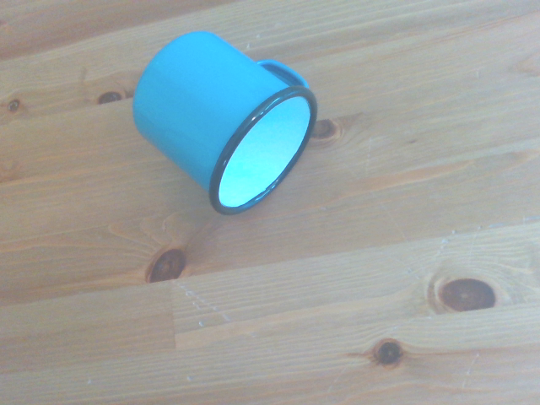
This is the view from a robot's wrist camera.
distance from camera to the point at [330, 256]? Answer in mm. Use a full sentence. As far as I can tell, the point at [330, 256] is 337 millimeters from the camera.
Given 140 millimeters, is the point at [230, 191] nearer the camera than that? No
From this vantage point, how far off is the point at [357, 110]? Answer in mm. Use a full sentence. Along the camera's viewing axis, the point at [357, 110] is 357 millimeters out.
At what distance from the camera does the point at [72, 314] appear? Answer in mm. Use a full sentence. The point at [72, 314] is at a depth of 356 millimeters.
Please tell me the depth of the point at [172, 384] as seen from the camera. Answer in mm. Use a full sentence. From the viewpoint of this photo, the point at [172, 384] is 334 millimeters away.
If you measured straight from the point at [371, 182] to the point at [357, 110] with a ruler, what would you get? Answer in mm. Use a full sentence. Between the point at [371, 182] and the point at [357, 110], the distance is 53 millimeters.
